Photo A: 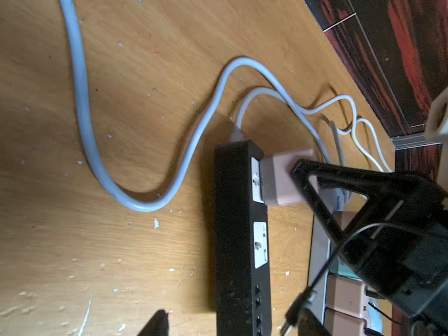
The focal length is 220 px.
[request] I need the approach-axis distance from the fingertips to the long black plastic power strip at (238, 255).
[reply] Around 70 mm.
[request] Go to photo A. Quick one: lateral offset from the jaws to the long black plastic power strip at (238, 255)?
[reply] 8 mm to the right.
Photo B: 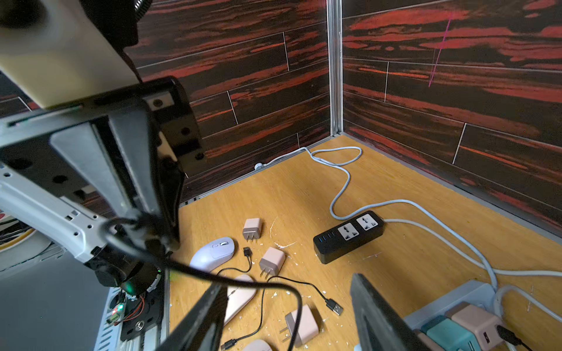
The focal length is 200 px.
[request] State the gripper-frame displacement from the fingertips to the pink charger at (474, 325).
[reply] 234 mm to the right, 177 mm down, 78 mm forward.
